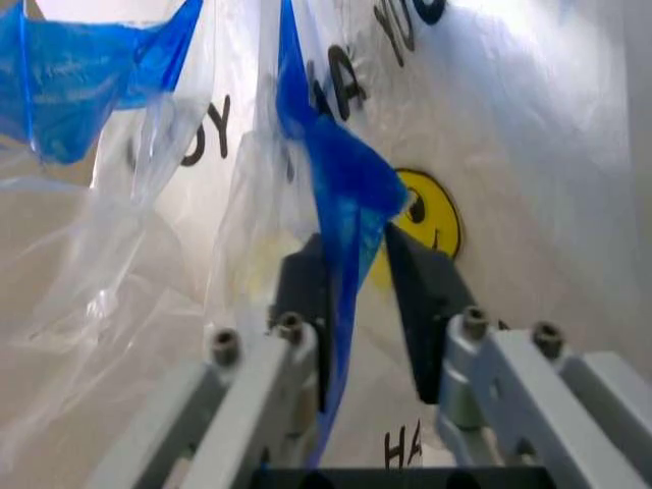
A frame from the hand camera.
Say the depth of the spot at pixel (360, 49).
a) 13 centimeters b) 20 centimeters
b)
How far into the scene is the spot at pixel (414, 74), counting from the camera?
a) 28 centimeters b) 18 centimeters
b)
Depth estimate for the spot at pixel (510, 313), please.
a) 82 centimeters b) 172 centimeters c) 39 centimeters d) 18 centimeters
d)
